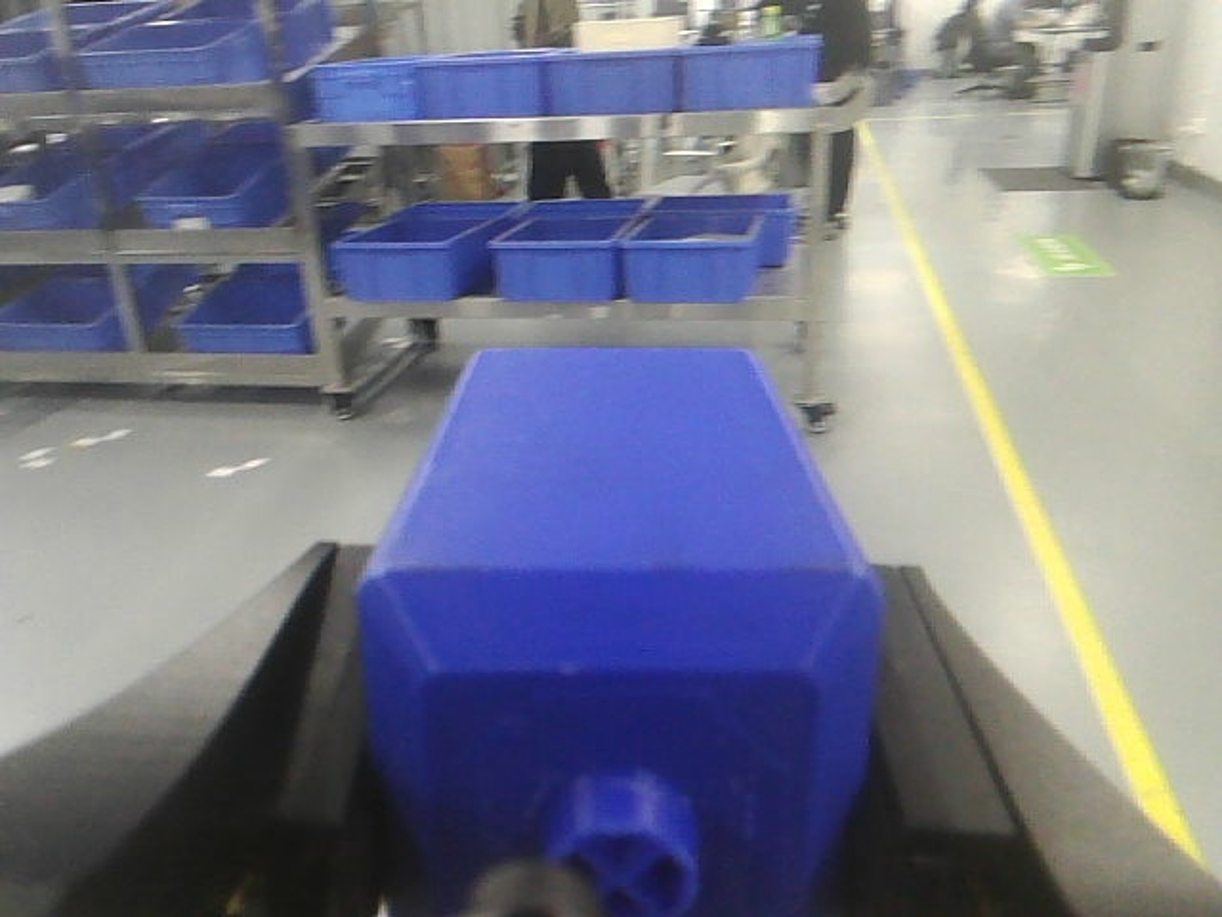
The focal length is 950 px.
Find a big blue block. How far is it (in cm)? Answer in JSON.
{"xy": [621, 600], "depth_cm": 7.8}
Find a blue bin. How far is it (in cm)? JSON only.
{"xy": [680, 256], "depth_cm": 232.8}
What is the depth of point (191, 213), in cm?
262.5
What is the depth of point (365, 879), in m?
0.085
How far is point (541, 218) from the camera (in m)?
2.834
